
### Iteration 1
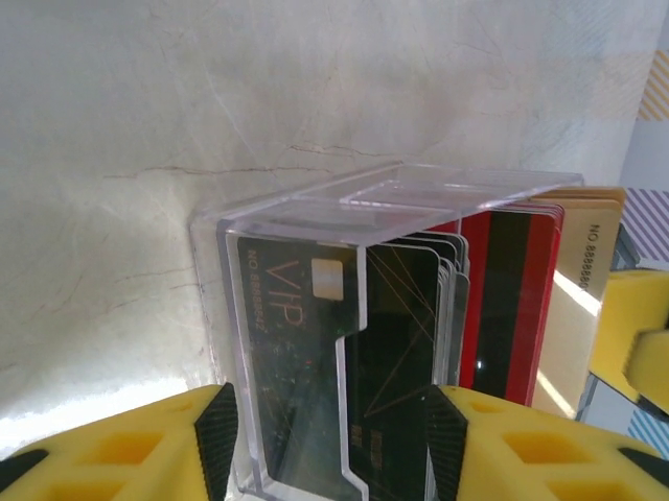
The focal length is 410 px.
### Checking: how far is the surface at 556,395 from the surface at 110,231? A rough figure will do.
16cm.


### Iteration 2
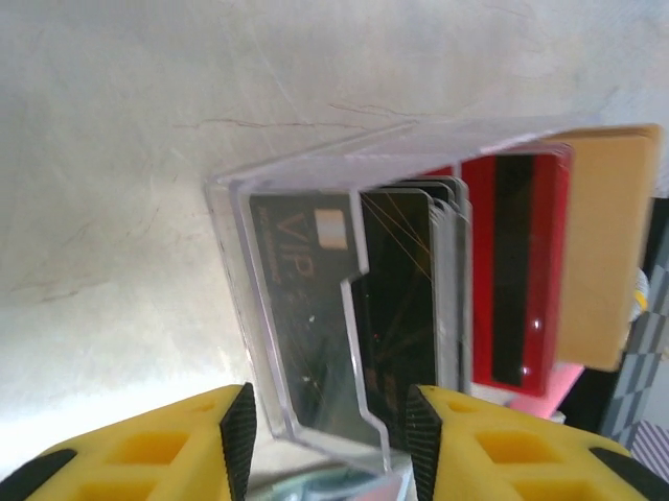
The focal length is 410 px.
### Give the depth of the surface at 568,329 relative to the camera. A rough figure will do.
15cm.


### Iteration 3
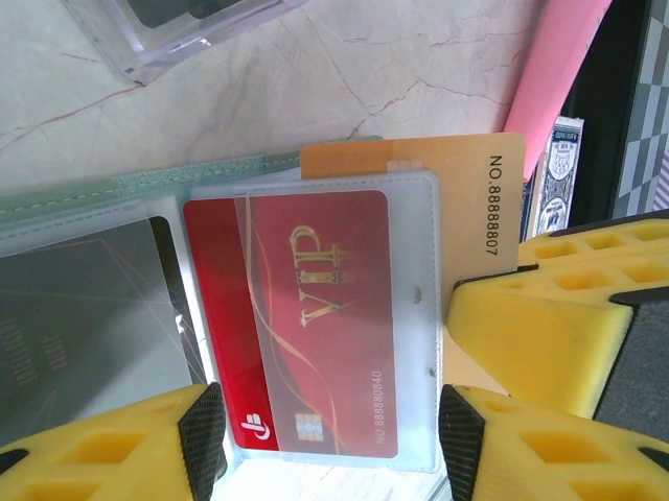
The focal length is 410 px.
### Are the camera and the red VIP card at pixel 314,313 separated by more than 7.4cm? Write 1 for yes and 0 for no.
1

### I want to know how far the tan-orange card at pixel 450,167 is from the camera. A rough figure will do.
10cm.

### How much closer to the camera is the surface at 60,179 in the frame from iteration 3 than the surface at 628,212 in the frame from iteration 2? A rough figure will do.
4cm.


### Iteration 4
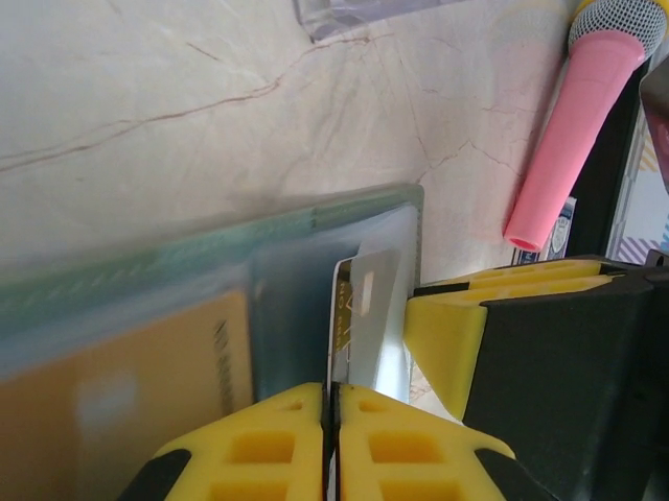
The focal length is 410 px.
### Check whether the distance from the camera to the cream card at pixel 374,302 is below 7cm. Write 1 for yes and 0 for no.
0


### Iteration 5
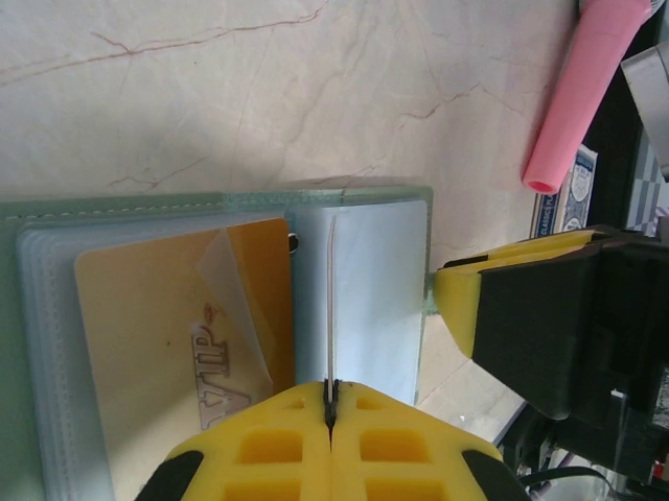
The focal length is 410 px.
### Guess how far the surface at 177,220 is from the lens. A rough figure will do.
10cm.

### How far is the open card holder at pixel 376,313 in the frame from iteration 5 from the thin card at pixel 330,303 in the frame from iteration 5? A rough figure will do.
3cm.

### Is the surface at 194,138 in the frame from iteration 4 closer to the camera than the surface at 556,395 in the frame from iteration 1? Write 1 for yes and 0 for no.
1


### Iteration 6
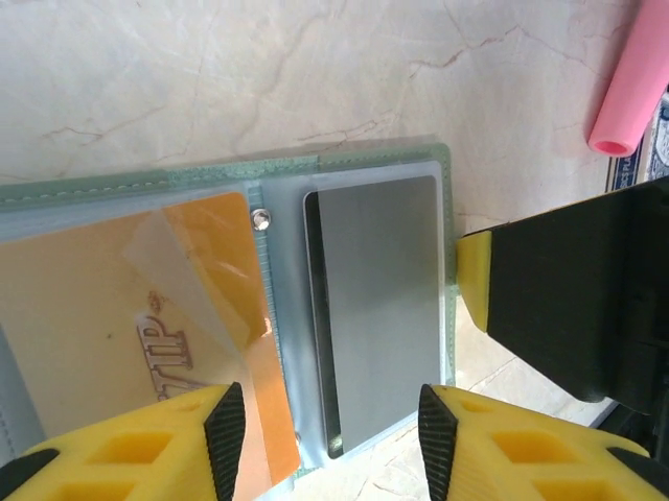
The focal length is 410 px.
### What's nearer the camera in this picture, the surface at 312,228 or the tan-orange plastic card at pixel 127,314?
The tan-orange plastic card at pixel 127,314.

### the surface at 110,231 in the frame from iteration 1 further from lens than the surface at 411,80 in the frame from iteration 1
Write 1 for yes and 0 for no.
0

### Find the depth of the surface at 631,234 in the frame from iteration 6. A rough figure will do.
10cm.

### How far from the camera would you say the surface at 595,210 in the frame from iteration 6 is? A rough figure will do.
10cm.

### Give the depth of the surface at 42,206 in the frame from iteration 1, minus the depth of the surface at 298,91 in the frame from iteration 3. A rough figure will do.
-5cm.

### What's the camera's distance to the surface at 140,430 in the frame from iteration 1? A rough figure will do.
7cm.

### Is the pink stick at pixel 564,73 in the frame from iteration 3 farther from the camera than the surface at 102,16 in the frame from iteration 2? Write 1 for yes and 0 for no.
1

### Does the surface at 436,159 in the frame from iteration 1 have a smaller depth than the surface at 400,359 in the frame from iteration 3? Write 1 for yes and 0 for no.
0

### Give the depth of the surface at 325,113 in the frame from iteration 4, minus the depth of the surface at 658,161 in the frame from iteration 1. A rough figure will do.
-42cm.

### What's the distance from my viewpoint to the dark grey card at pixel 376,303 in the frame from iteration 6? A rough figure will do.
14cm.

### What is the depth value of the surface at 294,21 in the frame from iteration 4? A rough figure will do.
9cm.

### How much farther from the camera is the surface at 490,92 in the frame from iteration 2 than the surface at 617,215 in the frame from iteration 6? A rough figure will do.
10cm.

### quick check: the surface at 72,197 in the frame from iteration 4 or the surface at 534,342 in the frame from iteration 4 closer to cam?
The surface at 72,197 in the frame from iteration 4.

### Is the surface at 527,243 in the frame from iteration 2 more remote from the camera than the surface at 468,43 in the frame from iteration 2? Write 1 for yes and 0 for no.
0

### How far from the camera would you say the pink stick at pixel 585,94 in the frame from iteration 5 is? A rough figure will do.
25cm.

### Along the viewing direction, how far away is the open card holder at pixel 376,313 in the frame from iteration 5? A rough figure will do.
15cm.

